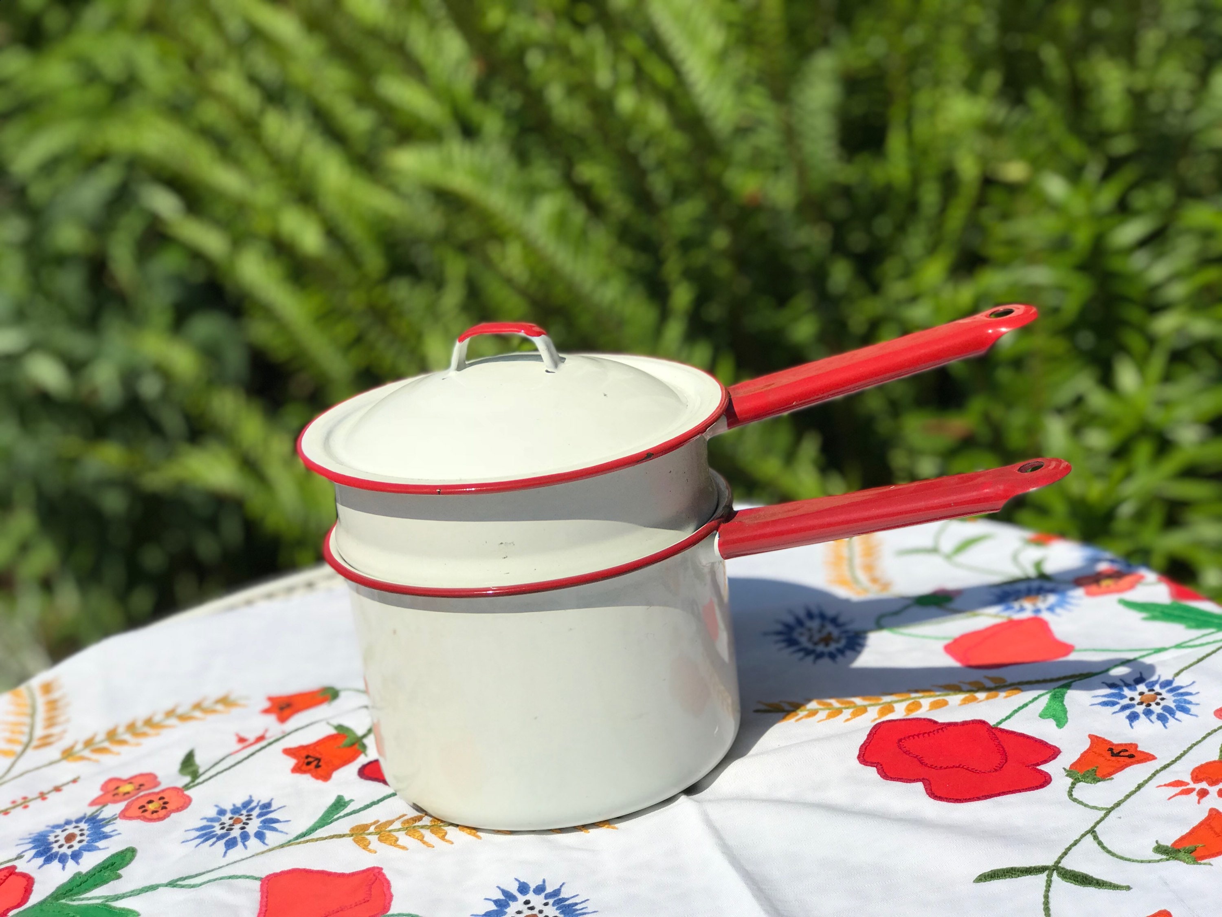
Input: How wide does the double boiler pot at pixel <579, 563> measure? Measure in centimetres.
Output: 20.4 cm
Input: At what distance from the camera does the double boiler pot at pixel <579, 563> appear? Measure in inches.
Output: 25.8 in
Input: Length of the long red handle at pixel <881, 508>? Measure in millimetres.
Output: 149 mm
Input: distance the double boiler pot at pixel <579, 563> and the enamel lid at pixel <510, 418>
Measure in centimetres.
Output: 6.5 cm
